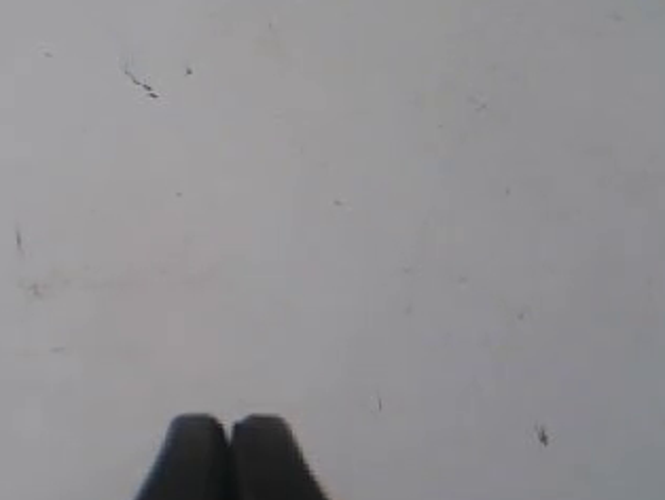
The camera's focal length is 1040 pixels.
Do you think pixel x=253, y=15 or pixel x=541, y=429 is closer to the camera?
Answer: pixel x=541, y=429
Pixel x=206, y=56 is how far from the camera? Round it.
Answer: 32 cm
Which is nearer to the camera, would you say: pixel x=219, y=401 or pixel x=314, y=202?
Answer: pixel x=219, y=401
